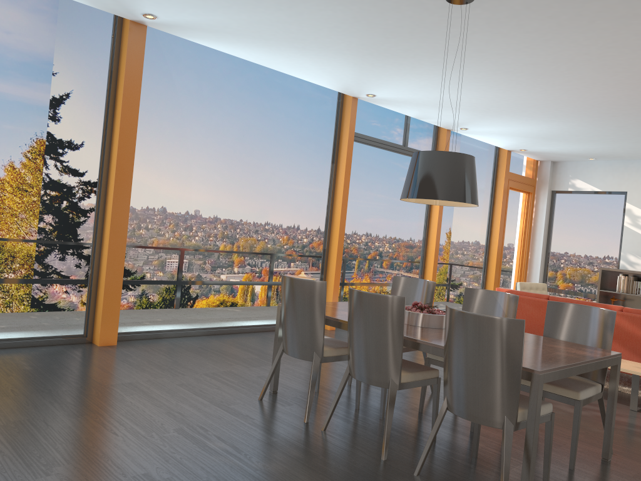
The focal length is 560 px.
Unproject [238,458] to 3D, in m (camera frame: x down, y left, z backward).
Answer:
(1.25, 0.46, -3.11)

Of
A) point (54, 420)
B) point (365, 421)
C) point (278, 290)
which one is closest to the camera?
point (54, 420)

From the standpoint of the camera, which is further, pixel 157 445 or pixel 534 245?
pixel 534 245

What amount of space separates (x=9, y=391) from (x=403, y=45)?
14.3 ft

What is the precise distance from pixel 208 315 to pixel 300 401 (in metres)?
2.43

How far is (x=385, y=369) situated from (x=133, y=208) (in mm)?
3415

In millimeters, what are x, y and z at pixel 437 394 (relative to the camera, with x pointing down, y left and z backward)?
(1047, -771, -3667)

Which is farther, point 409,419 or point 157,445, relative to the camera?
point 409,419

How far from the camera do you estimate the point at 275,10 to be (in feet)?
15.6

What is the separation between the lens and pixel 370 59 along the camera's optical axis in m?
5.79

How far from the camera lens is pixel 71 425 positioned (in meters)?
3.34

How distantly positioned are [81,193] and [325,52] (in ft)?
9.17

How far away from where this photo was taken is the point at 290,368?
5.22 m

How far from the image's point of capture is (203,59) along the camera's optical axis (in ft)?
20.0

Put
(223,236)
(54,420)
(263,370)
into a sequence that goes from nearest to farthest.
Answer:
(54,420)
(263,370)
(223,236)

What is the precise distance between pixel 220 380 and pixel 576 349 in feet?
8.93

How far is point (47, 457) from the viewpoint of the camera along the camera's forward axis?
2889 millimetres

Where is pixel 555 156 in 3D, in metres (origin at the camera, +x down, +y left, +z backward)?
(-1.49, -4.42, -10.44)

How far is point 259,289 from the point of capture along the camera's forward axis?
22.5 feet

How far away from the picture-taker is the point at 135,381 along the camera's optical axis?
4.34m

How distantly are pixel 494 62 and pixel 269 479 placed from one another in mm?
4455

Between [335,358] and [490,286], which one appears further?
[490,286]

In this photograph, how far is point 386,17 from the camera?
4643 mm
